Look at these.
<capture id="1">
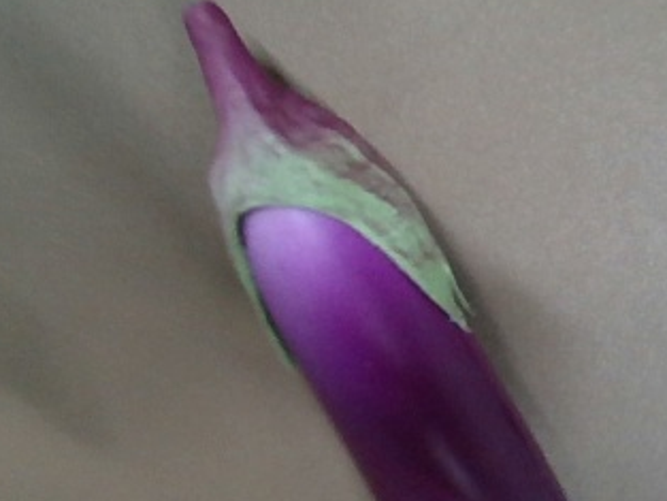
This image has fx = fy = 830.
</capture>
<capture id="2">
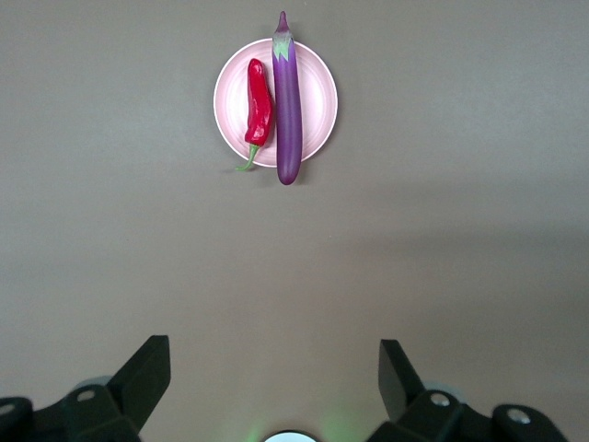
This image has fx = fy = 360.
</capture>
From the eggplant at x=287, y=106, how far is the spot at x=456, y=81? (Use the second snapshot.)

I get 282 mm.

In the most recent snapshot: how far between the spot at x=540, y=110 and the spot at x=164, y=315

About 748 mm apart.

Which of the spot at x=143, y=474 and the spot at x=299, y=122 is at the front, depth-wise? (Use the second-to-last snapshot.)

The spot at x=299, y=122 is closest.

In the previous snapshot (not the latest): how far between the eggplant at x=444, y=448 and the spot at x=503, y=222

Around 51 mm.

